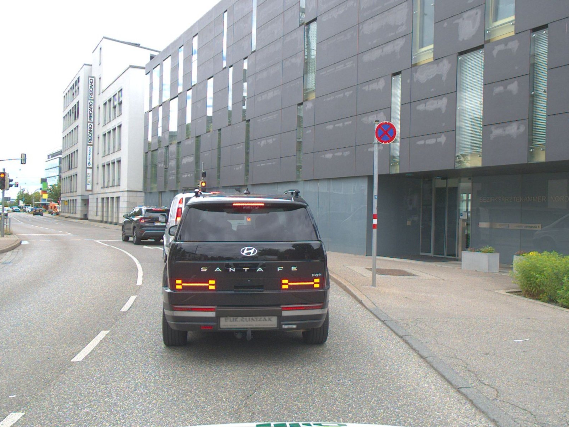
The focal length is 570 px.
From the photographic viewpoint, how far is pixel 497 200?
19.2 metres

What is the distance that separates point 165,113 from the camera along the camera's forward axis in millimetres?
43689

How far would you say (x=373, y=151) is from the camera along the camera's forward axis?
20.3 m

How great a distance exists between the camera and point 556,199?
57.5ft

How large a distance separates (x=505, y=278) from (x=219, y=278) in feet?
32.0

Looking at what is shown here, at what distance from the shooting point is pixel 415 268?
15465 millimetres

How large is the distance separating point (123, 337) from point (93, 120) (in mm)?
68696

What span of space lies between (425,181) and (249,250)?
1733cm

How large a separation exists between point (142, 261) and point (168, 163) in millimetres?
25928

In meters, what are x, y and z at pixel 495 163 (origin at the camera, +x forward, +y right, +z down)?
(15.50, 5.66, -1.28)

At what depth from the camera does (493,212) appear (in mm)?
19299

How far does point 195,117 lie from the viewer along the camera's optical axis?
37135 millimetres

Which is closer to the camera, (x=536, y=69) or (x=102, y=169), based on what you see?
(x=536, y=69)

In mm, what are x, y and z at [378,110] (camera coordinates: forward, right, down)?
(20140, 3269, -3426)

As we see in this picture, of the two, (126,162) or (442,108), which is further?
(126,162)

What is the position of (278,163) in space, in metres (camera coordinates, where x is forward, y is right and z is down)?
(26.66, -0.27, -2.22)

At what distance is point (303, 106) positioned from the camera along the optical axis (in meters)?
25.0

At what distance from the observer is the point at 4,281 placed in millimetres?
12933

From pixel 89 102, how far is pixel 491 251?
6396 cm

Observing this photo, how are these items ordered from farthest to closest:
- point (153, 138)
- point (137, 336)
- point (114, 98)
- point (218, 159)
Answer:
point (114, 98) > point (153, 138) > point (218, 159) > point (137, 336)

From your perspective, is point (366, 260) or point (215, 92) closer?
point (366, 260)

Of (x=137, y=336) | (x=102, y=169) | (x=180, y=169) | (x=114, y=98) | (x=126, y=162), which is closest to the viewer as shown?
(x=137, y=336)

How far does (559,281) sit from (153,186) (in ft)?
131
